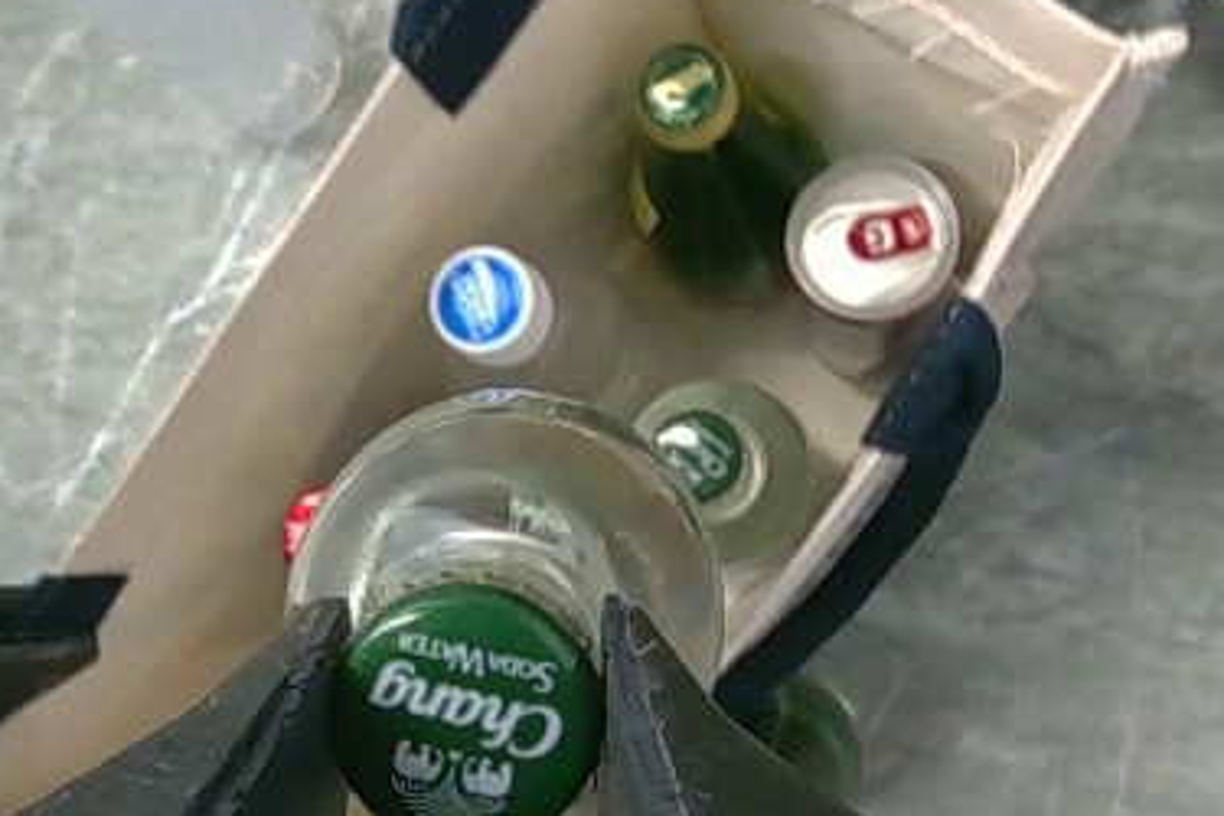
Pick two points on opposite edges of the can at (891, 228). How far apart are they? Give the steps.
Physical size: about 5.4 cm
Opposite edges: (813, 308), (937, 183)
Size in pixels = sqrt((937 - 813)^2 + (308 - 183)^2) = 176 px
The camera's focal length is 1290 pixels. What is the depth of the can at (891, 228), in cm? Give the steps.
Distance from the camera = focal length * physical size / size in pixels = 1290 * 5.4 / 176 = 39.6 cm
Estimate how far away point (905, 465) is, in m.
0.280
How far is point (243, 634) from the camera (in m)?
0.448
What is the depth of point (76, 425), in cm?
61.9
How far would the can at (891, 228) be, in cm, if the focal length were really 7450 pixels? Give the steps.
Distance from the camera = focal length * physical size / size in pixels = 7450 * 5.4 / 176 = 228.6 cm
